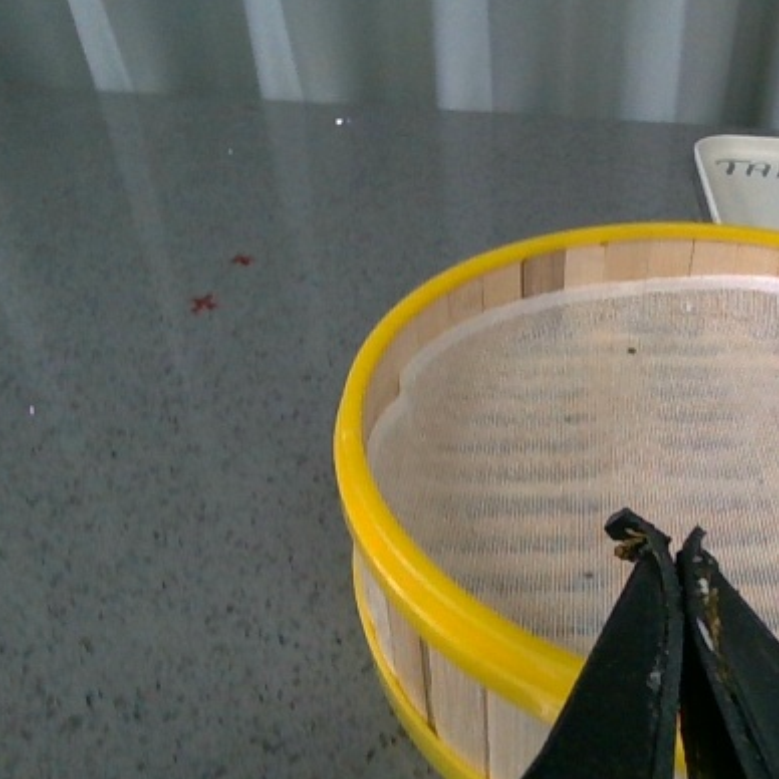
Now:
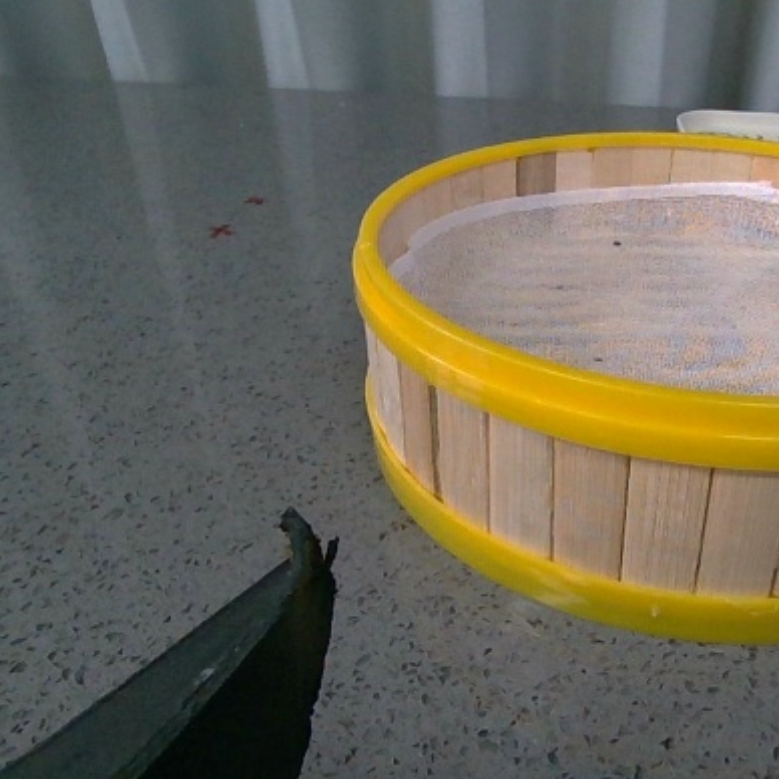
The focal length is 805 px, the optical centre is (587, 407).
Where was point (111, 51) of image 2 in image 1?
[94, 60]
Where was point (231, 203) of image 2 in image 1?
[217, 263]
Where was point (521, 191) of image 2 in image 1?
[526, 293]
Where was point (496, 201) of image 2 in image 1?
[499, 308]
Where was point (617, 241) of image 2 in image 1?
[631, 348]
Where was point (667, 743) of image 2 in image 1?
out of view
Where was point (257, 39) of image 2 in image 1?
[249, 47]
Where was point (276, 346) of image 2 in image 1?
[258, 471]
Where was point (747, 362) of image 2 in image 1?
[777, 534]
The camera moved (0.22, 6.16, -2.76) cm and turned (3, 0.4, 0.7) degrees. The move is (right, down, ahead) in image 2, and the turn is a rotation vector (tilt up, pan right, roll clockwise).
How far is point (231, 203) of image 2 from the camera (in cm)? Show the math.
In image 1: (217, 263)
Lens distortion: small
Corrected for the turn = (217, 263) rotated by (-3, -0.4, -0.7) degrees = (212, 310)
Parallax in y = 310 − 203 = 107 px
Pixels from centre = 310 − 407 = -97 px
Depth = (focal length × move down − pixels from centre × move ahead) ÷ parallax = (805 × 6.16 − (-97) × (-2.76)) ÷ 107 = (4958.8 − 267.72) ÷ 107 = 4691.08 ÷ 107 = 43.8 cm
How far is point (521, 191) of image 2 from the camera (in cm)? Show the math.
In image 1: (526, 293)
Lens distortion: small
Corrected for the turn = (526, 293) rotated by (-3, -0.4, -0.7) degrees = (520, 336)
Parallax in y = 336 − 191 = 145 px
Pixels from centre = 336 − 407 = -71 px
Depth = (focal length × move down − pixels from centre × move ahead) ÷ parallax = (805 × 6.16 − (-71) × (-2.76)) ÷ 145 = (4958.8 − 195.96) ÷ 145 = 4762.84 ÷ 145 = 32.8 cm
